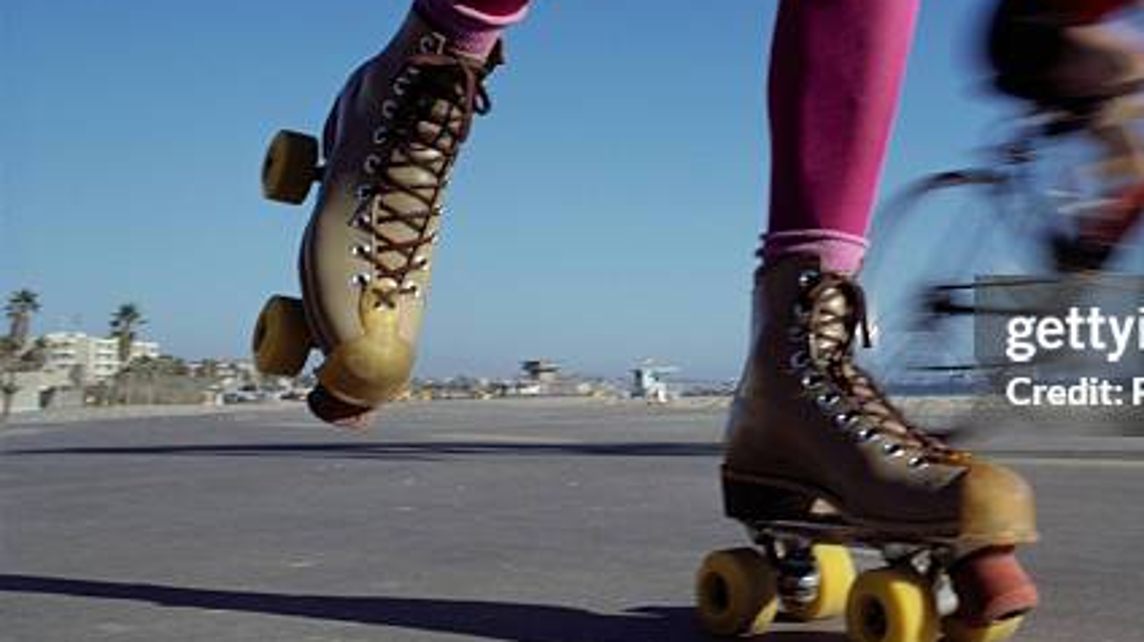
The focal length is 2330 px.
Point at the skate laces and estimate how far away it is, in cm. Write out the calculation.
Location: (414, 163)
Endpoints: (379, 303), (441, 41)
Apparent size = √((441 − 379)² + (303 − 41)²) = 269 px
Actual size ≈ 19.4 cm
Depth = focal length × actual size ÷ apparent size = 2330 × 19.4 ÷ 269 = 168.0 cm
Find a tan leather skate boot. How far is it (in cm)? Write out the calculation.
Location: (368, 222)
Endpoints: (319, 416), (422, 17)
Apparent size = √((422 − 319)² + (416 − 17)²) = 412 px
Actual size ≈ 29.6 cm
Depth = focal length × actual size ÷ apparent size = 2330 × 29.6 ÷ 412 = 167.4 cm
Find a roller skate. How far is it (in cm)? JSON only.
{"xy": [853, 494], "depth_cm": 164.0}
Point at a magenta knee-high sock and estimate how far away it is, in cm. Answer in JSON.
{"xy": [843, 55], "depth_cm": 177.6}
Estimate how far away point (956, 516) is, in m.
1.566
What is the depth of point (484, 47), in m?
1.705
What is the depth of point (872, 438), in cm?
164.8
